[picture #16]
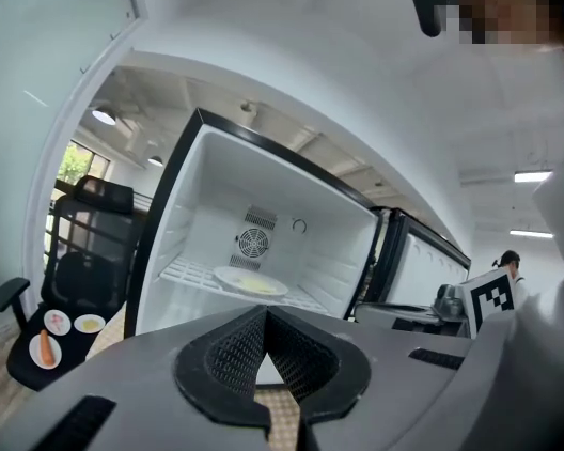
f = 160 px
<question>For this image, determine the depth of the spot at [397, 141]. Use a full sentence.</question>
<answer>Along the camera's viewing axis, the spot at [397, 141] is 147.3 cm out.</answer>
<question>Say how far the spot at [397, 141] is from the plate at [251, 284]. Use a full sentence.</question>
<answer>The vector from the spot at [397, 141] to the plate at [251, 284] has a length of 203.3 cm.</answer>
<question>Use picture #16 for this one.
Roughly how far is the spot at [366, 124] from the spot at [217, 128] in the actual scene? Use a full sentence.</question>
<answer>A string stretched from the spot at [366, 124] to the spot at [217, 128] would measure 163.8 cm.</answer>
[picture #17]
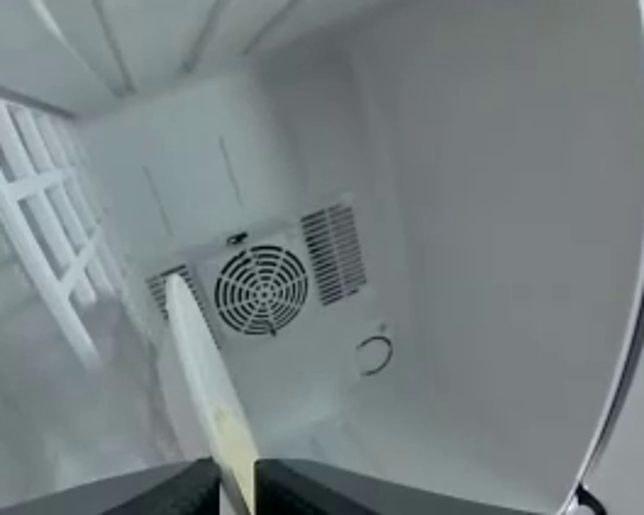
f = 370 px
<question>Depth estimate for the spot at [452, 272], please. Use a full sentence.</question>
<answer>From the viewpoint of this photo, the spot at [452, 272] is 28.5 cm away.</answer>
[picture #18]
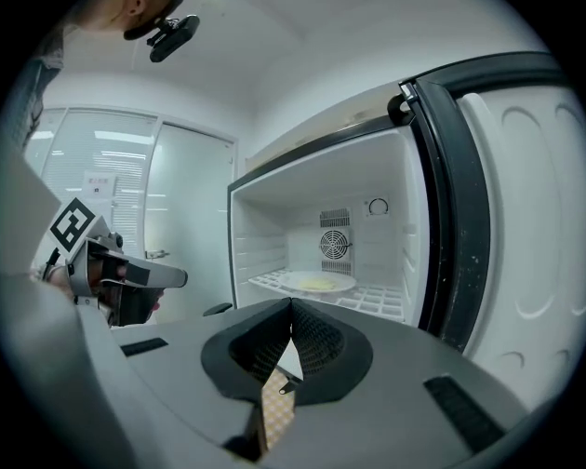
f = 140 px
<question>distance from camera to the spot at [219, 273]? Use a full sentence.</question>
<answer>The photo places the spot at [219, 273] at a depth of 138.7 cm.</answer>
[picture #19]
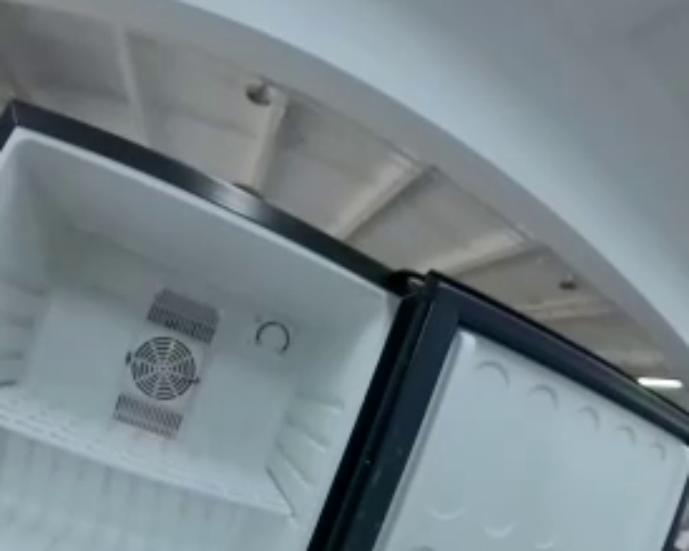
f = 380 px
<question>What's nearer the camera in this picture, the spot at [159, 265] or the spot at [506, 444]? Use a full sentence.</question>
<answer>Depth-wise, of the spot at [159, 265] and the spot at [506, 444], the nearer is the spot at [506, 444].</answer>
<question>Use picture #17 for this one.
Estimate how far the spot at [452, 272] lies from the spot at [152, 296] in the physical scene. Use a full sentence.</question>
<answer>The direct distance between the spot at [152, 296] and the spot at [452, 272] works out to 23.1 cm.</answer>
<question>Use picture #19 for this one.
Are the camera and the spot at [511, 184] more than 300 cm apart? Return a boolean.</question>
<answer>false</answer>
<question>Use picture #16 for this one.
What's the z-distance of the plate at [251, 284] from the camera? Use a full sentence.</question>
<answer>The scene depth at the plate at [251, 284] is 31.8 cm.</answer>
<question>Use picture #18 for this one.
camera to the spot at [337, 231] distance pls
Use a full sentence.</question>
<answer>The range from the camera to the spot at [337, 231] is 37.5 cm.</answer>
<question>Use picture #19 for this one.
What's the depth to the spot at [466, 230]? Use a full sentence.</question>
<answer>Measured from the camera, the spot at [466, 230] is 393.4 cm away.</answer>
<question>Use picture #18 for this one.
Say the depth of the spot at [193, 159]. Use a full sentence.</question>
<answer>The camera is separated from the spot at [193, 159] by 118.9 cm.</answer>
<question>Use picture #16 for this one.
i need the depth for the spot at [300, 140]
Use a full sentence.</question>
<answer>The distance from the camera to the spot at [300, 140] is 332.1 cm.</answer>
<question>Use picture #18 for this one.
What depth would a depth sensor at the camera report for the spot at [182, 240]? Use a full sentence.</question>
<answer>From where the picture was taken, the spot at [182, 240] is about 112.9 cm away.</answer>
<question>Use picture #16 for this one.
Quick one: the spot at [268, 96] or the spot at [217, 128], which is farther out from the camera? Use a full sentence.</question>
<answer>Of the spot at [217, 128] and the spot at [268, 96], the camera is farther from the spot at [268, 96].</answer>
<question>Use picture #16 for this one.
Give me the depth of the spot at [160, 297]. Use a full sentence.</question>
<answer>The distance from the camera to the spot at [160, 297] is 24.2 cm.</answer>
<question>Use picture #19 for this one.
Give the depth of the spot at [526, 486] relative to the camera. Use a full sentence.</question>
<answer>From the lens, the spot at [526, 486] is about 29.0 cm away.</answer>
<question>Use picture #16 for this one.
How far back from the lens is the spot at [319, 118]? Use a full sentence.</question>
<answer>The z-distance from the camera to the spot at [319, 118] is 118.9 cm.</answer>
